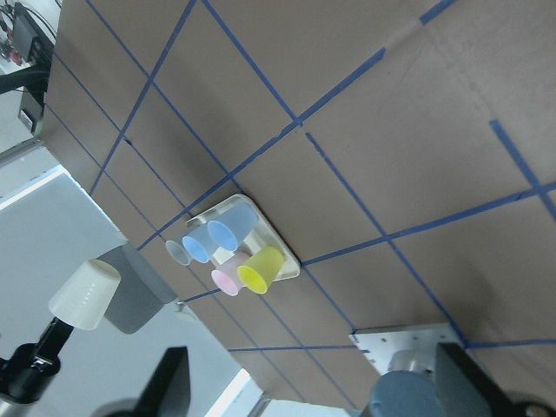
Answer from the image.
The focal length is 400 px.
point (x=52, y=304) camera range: 64.3 cm
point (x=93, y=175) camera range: 122.8 cm
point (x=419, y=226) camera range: 60.9 cm
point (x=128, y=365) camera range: 229.0 cm
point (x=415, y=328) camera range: 74.5 cm
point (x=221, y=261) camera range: 105.6 cm
